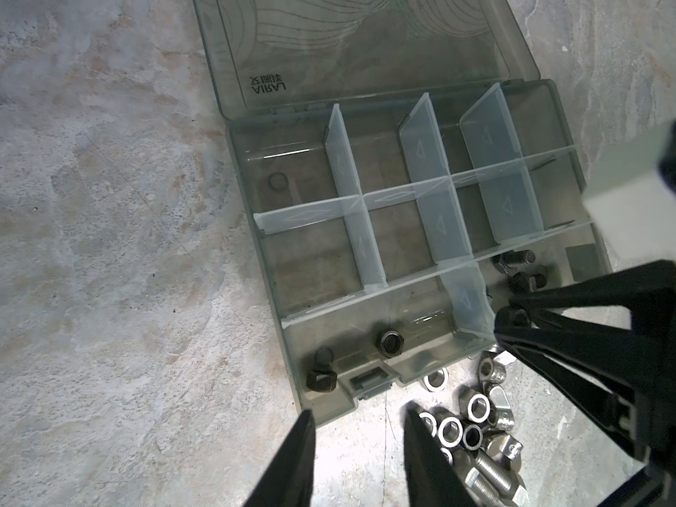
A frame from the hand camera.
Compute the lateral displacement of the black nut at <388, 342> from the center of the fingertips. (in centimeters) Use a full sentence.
Seen from the wrist camera, the black nut at <388, 342> is offset from the fingertips by 2.8 centimeters to the right.

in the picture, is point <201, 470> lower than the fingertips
Yes.

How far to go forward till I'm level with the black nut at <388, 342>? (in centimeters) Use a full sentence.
Counting only the direction the gripper points, the black nut at <388, 342> is ahead of the jaw tips by 12.4 centimeters.

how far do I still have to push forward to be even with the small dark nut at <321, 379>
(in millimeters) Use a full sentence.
Along the tool axis, the small dark nut at <321, 379> sits beyond the tool tip by 90 millimeters.

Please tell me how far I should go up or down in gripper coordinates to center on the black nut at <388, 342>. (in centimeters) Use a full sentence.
The up/down offset of the black nut at <388, 342> from the tool axis, in the gripper's frame, is 7.8 centimeters down.

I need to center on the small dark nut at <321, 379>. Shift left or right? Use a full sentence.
To center on the small dark nut at <321, 379>, the arm must translate left.

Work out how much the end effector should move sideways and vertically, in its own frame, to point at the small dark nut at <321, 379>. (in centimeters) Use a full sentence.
To center the small dark nut at <321, 379> on the tool axis, the gripper moves 2.6 centimeters to the left and 7.9 centimeters down.

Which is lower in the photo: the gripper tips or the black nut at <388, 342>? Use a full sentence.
In the photo, the gripper tips appear lower than the black nut at <388, 342>.

